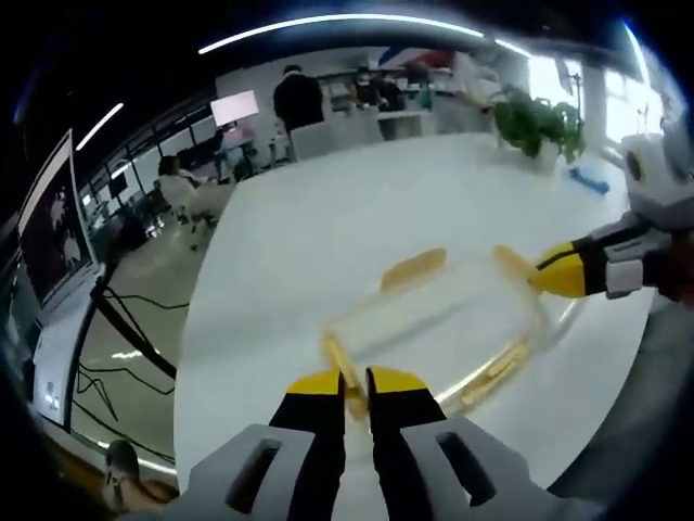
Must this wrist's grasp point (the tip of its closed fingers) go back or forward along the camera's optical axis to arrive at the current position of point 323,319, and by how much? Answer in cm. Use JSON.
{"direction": "forward", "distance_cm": 17.0}

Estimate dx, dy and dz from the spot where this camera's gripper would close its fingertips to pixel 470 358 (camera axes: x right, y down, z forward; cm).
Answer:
(12.6, 5.1, 8.2)

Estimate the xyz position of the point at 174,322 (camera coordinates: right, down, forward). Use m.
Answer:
(-1.567, 0.524, 1.507)

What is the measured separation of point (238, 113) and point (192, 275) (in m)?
1.93

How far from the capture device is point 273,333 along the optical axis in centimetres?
28.8

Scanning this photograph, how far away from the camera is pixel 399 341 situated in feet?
0.79

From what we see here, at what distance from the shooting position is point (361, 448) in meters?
0.16

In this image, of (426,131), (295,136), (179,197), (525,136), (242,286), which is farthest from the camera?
(426,131)

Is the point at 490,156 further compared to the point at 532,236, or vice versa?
the point at 490,156

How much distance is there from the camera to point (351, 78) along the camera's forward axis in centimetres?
334.3

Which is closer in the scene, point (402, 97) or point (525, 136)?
point (525, 136)

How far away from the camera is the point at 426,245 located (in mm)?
376

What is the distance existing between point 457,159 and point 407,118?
8.279ft

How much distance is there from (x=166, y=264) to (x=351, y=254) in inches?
117.87

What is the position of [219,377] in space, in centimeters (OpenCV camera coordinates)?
(-17.8, 15.1, 24.0)

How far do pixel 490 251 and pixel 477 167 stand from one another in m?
0.48

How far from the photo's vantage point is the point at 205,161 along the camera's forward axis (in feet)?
10.33

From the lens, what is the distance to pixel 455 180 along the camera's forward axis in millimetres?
583

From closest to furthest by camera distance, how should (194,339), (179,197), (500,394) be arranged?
1. (500,394)
2. (194,339)
3. (179,197)

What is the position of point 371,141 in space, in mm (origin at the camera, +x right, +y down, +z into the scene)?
(87, -596, 1023)

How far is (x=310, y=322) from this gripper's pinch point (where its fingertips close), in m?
0.18

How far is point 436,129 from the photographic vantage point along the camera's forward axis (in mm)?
2491

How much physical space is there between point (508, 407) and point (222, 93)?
5095 mm

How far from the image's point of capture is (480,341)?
21.7 centimetres

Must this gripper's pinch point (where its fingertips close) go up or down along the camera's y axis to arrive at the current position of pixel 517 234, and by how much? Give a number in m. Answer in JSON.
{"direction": "up", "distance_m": 0.103}

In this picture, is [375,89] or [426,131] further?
[375,89]

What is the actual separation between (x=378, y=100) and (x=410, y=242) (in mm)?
4241
